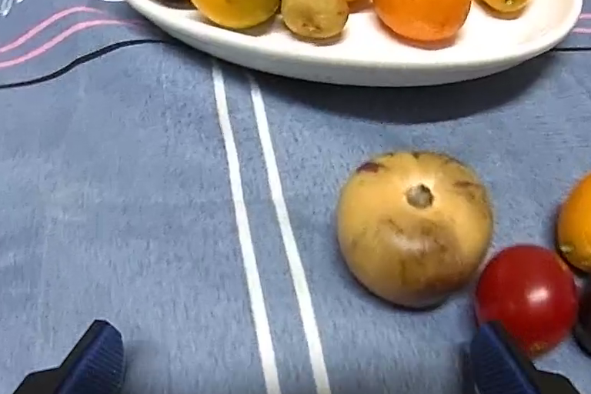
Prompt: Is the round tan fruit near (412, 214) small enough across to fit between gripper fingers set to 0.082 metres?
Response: Yes

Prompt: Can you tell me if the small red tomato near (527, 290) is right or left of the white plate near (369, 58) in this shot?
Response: Right

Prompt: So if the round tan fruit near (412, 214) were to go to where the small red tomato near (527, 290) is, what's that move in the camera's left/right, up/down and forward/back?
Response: Right: 0.030 metres / down: 0.020 metres / back: 0.010 metres

